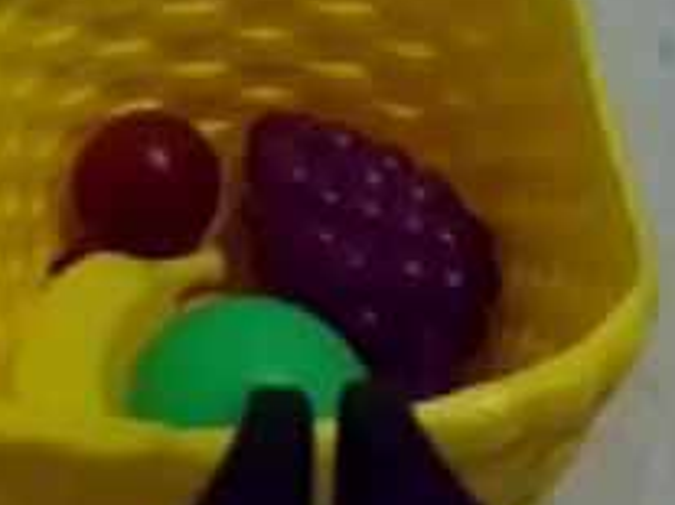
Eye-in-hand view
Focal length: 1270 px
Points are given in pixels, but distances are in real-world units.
Q: I want to know how far point [637, 128] is from point [11, 363]. Tell me briefly.
A: 24.4 cm
Q: How much more distant than point [608, 451] is point [379, 102]? Tell me briefly.
A: Approximately 5.5 cm.
Q: Point [11, 363] closer than point [637, 128]?
A: yes
Q: What is the Euclidean distance between point [608, 451] and point [503, 477]? Tell me briefly.
A: 11.1 cm or so.
